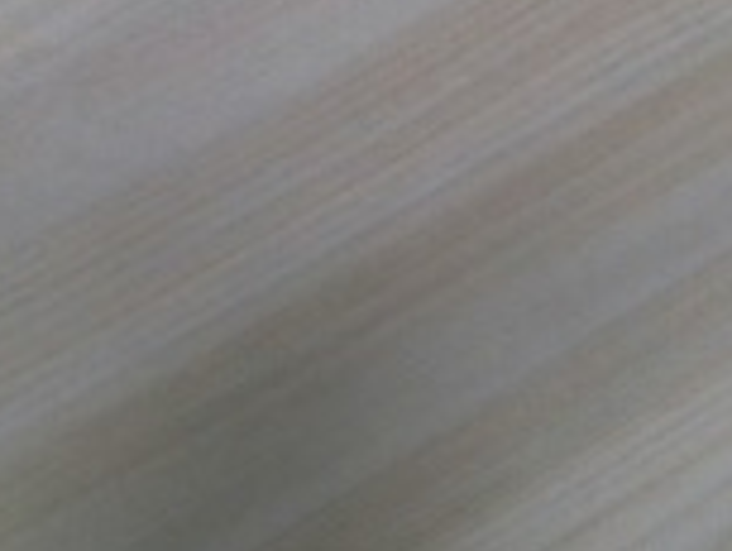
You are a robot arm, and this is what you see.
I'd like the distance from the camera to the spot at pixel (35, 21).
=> The distance between the lens and the spot at pixel (35, 21) is 16.9 cm.
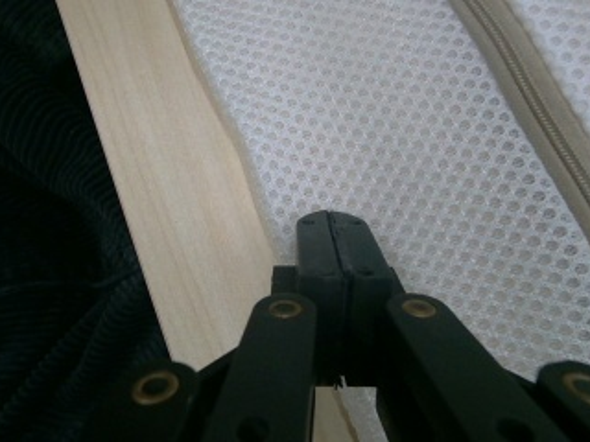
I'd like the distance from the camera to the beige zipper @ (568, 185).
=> The distance between the lens and the beige zipper @ (568, 185) is 10.6 cm.
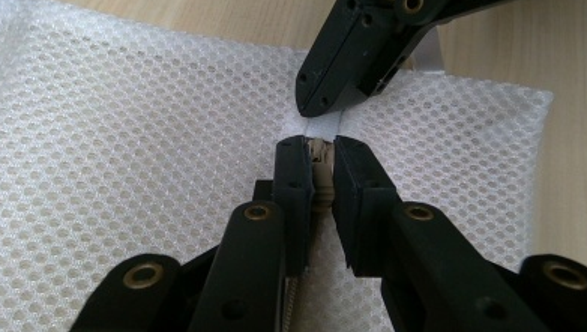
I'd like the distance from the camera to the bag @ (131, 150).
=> The distance between the lens and the bag @ (131, 150) is 11.3 cm.
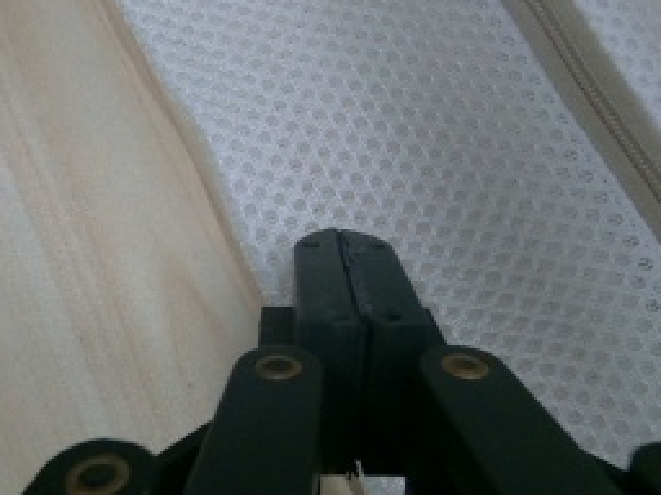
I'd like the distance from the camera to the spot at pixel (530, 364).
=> The distance between the lens and the spot at pixel (530, 364) is 9.8 cm.
